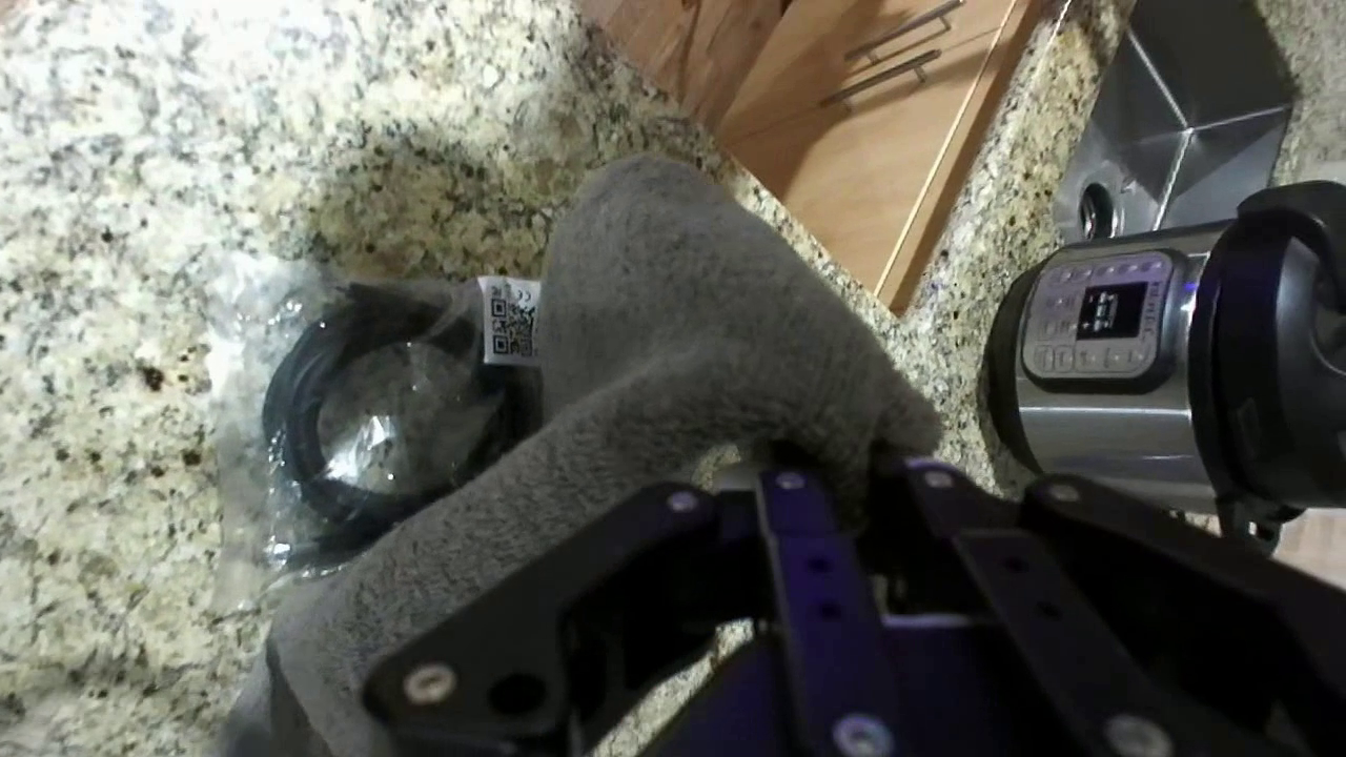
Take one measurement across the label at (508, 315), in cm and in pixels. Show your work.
Actual size ≈ 4.9 cm
Edge pixels: (508, 278), (508, 365)
Apparent size = 365 - 278 = 87 px
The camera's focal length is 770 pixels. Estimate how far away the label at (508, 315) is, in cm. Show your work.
Distance = focal length * actual size / apparent size = 770 * 4.9 / 87 = 43.4 cm
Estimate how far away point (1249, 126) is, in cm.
114.5
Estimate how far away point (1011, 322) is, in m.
0.674
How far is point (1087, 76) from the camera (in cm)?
78.6
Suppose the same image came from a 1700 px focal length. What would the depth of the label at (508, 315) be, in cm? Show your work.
Distance = focal length * actual size / apparent size = 1700 * 4.9 / 87 = 95.7 cm
